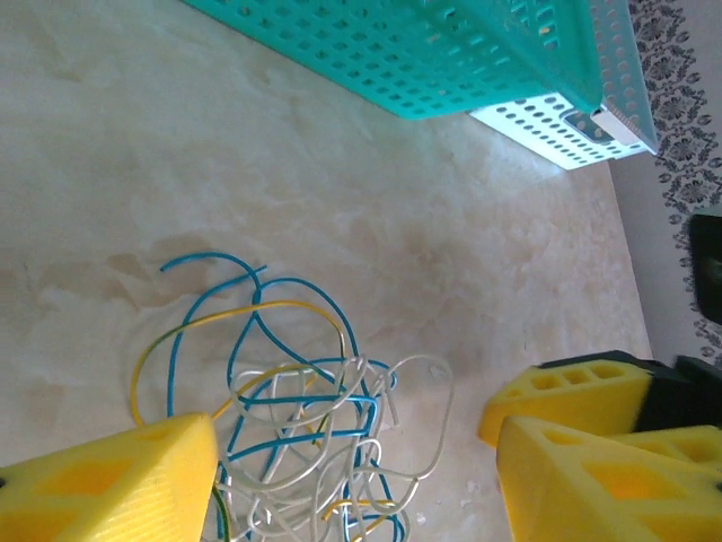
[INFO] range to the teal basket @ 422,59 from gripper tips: 18 cm.
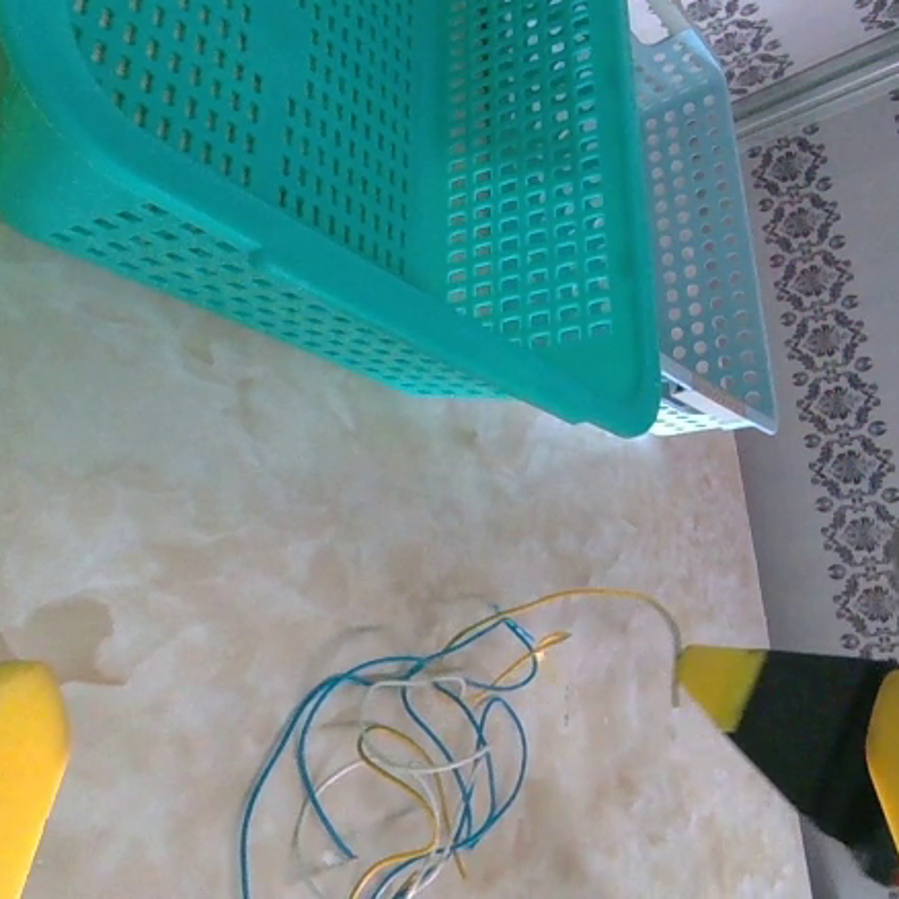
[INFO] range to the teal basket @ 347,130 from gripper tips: 33 cm.
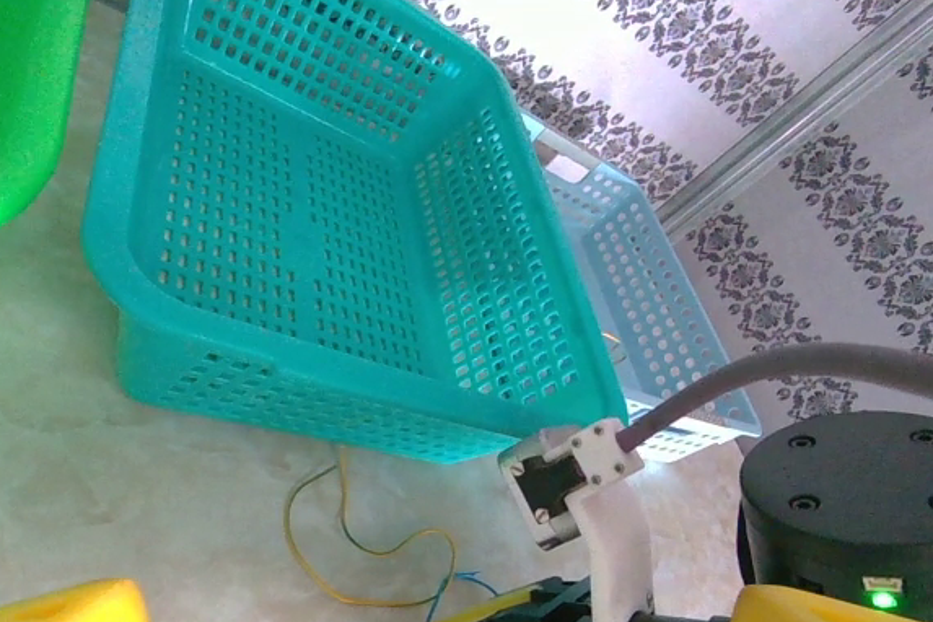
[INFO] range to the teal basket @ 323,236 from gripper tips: 36 cm.
